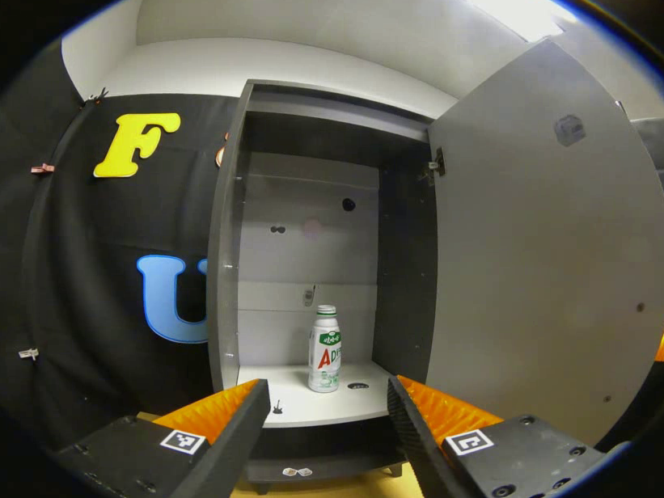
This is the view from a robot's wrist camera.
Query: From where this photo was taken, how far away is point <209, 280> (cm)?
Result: Roughly 30.4 cm.
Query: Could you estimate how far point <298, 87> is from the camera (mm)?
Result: Roughly 385 mm.
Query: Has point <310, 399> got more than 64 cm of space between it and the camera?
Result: No.
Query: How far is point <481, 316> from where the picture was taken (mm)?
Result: Roughly 323 mm.
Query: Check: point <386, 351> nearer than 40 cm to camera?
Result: No.
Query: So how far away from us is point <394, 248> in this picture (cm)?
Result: Roughly 61.1 cm.
